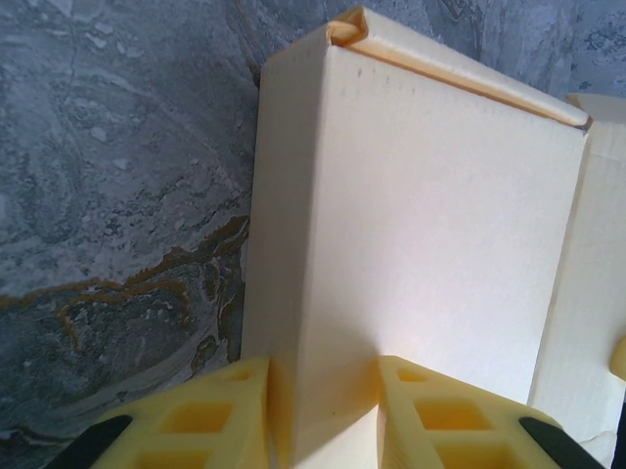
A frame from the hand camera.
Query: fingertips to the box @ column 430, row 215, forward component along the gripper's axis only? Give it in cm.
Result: Something like 1.5 centimeters.
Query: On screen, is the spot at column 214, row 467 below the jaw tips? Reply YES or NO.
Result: YES.
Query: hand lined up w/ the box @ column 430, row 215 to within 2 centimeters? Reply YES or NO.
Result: NO
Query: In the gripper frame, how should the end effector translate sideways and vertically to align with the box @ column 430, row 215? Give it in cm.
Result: Go 2.5 centimeters right and 3.7 centimeters up.
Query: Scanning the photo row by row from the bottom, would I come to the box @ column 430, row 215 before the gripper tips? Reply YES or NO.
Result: NO.
